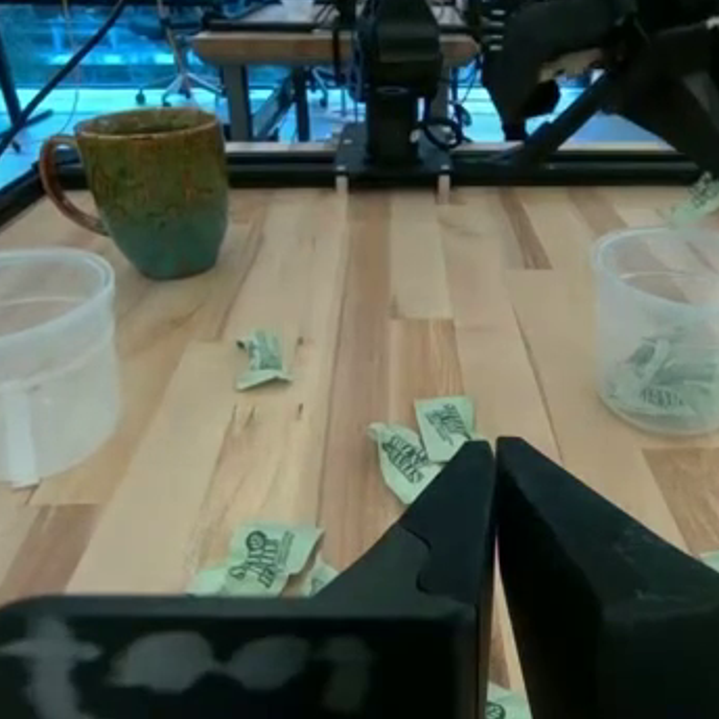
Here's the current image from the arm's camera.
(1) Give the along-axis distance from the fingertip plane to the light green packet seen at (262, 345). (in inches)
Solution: 12.9 in.
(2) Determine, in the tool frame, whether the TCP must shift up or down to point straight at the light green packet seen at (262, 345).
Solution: Down.
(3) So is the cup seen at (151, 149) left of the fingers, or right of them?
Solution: Left.
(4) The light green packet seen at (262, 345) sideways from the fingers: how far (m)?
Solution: Left: 0.128 m.
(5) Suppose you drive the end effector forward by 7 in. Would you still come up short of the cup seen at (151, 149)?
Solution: Yes.
